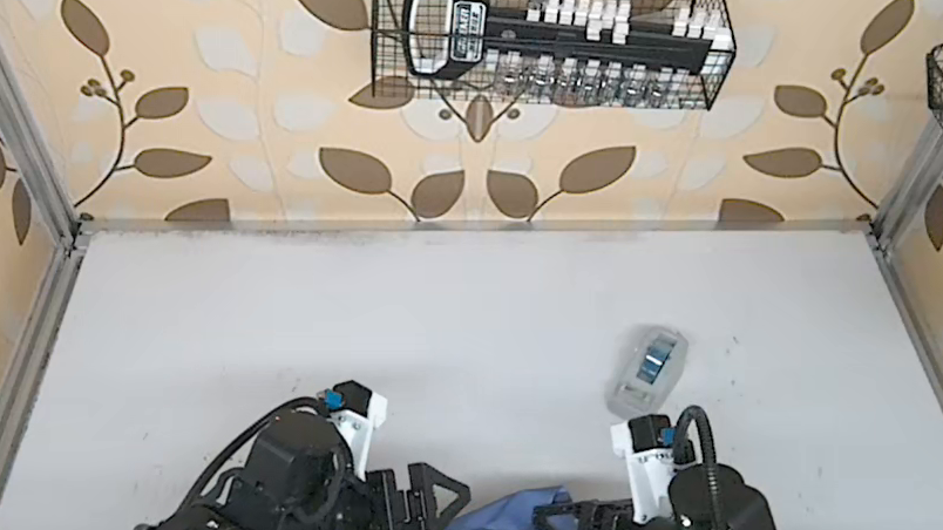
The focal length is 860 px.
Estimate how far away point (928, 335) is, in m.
1.168
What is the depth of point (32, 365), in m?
1.119
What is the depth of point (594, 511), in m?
0.738
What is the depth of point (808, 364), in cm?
108.4
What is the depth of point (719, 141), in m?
1.146
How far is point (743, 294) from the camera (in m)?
1.190
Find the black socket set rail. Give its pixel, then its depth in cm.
(557, 41), 85.5 cm
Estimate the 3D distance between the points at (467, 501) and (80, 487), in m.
0.471
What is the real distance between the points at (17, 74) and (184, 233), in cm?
29.1
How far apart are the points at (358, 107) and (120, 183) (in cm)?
36.4
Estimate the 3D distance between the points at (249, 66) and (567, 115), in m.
0.408
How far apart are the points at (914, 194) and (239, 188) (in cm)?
93.6
